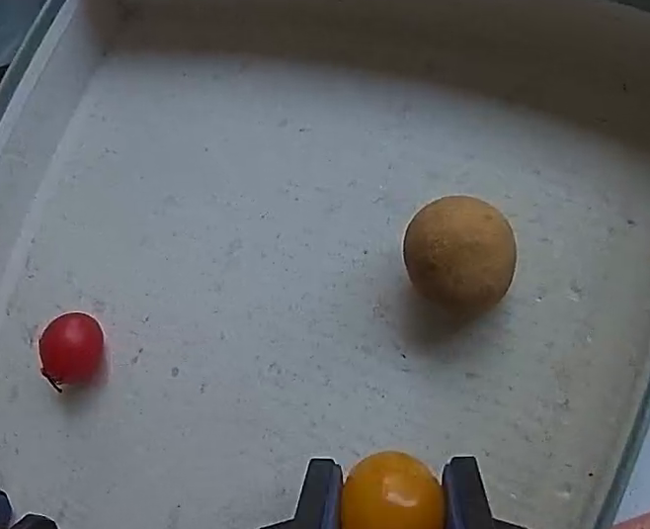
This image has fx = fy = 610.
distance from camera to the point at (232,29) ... 7 inches.
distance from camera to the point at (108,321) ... 7 inches.
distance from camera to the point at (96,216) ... 7 inches.
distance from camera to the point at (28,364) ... 7 inches.
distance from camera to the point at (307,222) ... 6 inches.
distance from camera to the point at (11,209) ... 8 inches.
